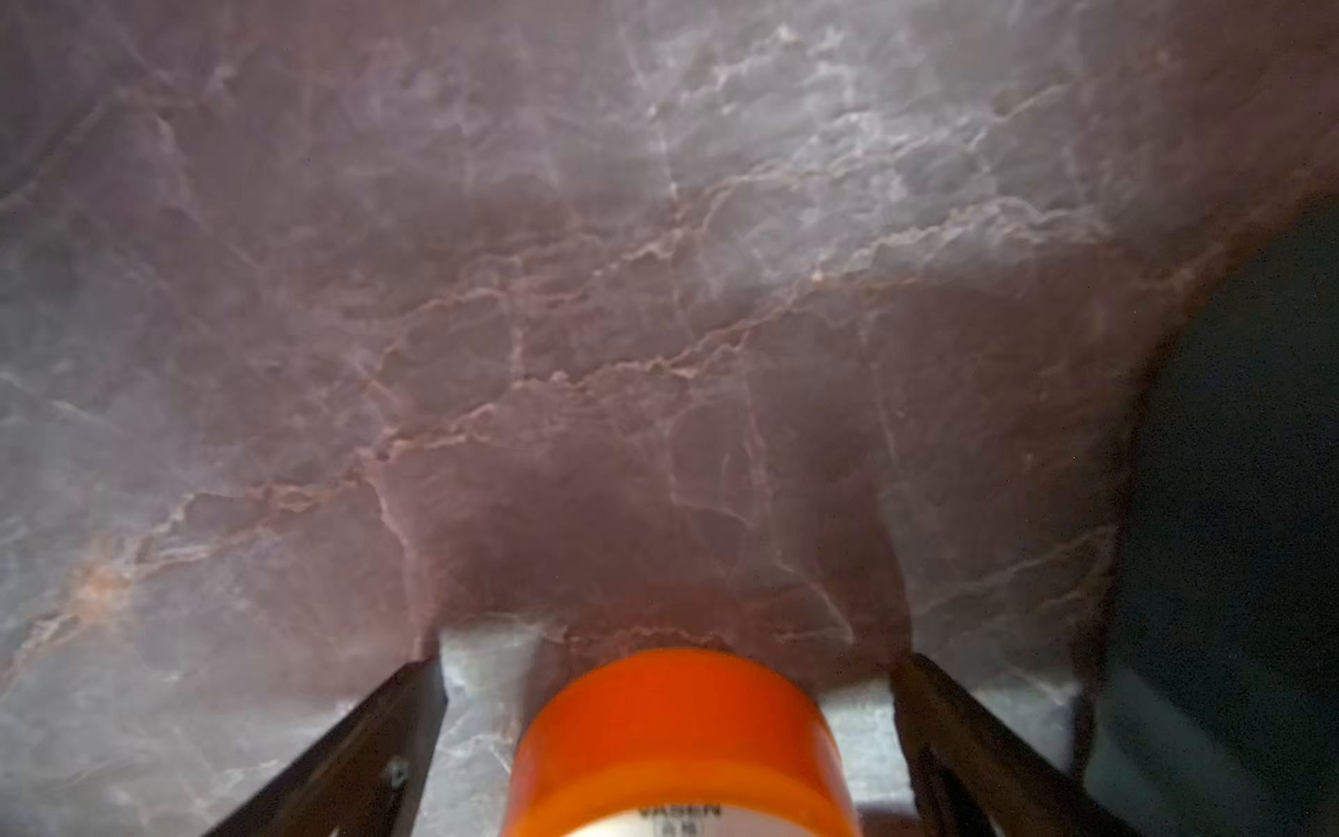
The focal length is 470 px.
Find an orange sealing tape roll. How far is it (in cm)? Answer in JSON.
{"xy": [681, 745], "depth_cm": 7.7}
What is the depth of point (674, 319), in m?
0.08
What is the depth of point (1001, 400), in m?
0.08
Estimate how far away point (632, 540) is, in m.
0.09
